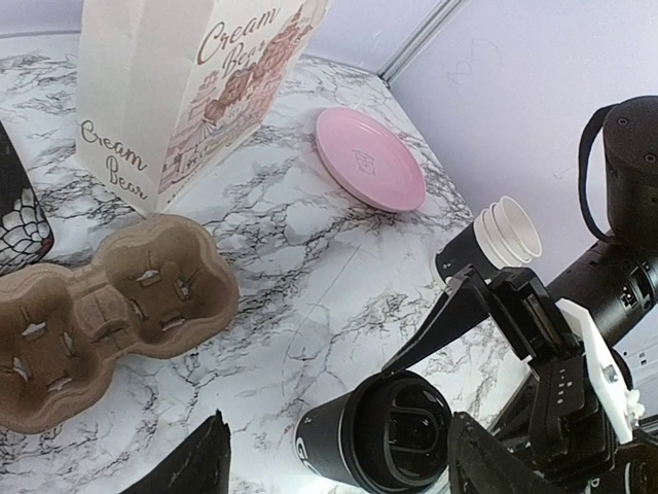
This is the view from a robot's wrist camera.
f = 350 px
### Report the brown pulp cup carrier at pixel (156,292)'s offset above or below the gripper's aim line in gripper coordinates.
52 millimeters down.

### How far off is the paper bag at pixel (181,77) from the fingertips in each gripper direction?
93 millimeters left, 110 millimeters up, 139 millimeters forward.

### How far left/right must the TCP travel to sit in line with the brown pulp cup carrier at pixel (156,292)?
151 millimeters left.

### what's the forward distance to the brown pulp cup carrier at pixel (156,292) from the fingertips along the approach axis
164 millimeters.

